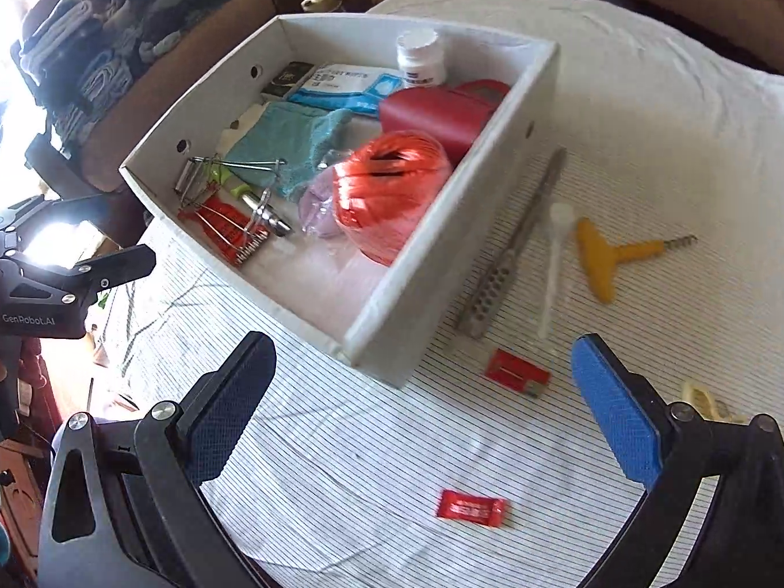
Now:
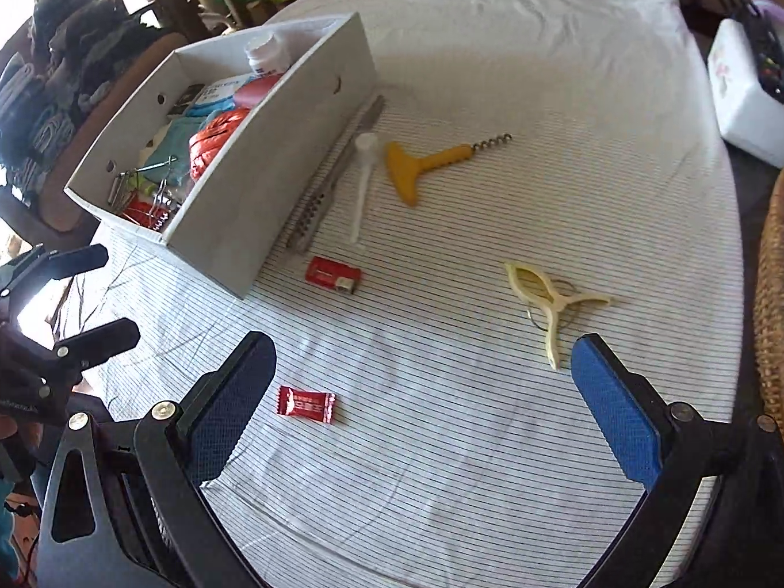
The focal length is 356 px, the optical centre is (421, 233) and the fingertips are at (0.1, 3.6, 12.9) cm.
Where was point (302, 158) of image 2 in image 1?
[490, 219]
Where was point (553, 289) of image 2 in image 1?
[714, 408]
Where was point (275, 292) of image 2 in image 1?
[439, 381]
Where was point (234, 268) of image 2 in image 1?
[406, 363]
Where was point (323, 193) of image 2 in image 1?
[506, 266]
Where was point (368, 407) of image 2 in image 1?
[537, 512]
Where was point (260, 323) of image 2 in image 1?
[415, 414]
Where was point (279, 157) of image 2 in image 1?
[476, 224]
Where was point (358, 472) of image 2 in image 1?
[514, 567]
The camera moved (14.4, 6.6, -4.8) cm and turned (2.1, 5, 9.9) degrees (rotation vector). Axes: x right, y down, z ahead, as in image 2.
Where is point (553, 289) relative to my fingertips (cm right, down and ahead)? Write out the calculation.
Same point in image 1: (714, 408)
Lens distortion: too large to triangulate
Depth by eye ≈ 24.8 cm
Right of the camera ≈ 9.7 cm
Down from the camera ≈ 4.1 cm
Offset = (right, down, depth) - fingertips = (9.7, 4.1, 24.8) - (0.1, 3.6, 12.9) = (9.6, 0.5, 11.9) cm
Between the fingers? no
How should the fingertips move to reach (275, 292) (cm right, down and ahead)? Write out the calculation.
Same point in image 1: (439, 381)
Lens distortion: too large to triangulate
Depth by eye ≈ 30.0 cm
Right of the camera ≈ -13.3 cm
Down from the camera ≈ 5.4 cm
Offset = (right, down, depth) - fingertips = (-13.3, 5.4, 30.0) - (0.1, 3.6, 12.9) = (-13.4, 1.8, 17.1) cm
Between the fingers? no
